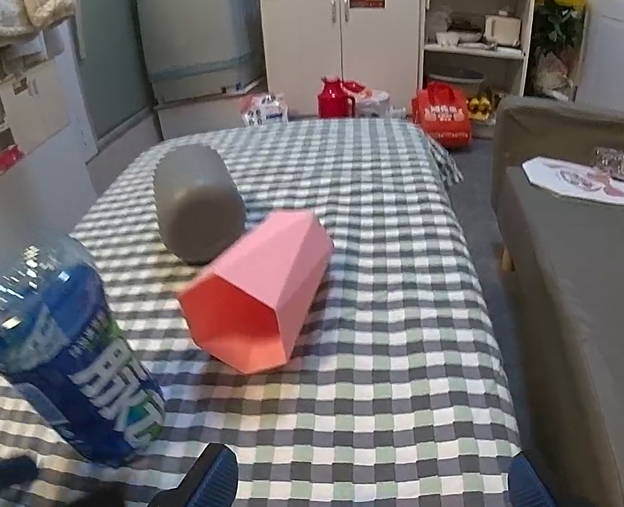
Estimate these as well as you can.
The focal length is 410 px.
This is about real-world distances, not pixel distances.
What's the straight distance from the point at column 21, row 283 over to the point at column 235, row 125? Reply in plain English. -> The actual distance between the point at column 21, row 283 and the point at column 235, row 125 is close to 191.3 centimetres.
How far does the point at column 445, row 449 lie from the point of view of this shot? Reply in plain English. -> The point at column 445, row 449 appears at a camera distance of 17.2 centimetres.
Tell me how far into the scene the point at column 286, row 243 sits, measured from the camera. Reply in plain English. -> From the viewpoint of this photo, the point at column 286, row 243 is 23.7 centimetres away.
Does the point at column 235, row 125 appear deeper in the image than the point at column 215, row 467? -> Yes.
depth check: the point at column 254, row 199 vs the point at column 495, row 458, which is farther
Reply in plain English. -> Measured from the camera, the farther of the point at column 254, row 199 and the point at column 495, row 458 is the point at column 254, row 199.
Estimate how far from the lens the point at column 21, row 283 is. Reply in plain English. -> Measured from the camera, the point at column 21, row 283 is 14.9 centimetres away.
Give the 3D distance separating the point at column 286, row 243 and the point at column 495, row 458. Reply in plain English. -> The point at column 286, row 243 and the point at column 495, row 458 are 16.0 centimetres apart.
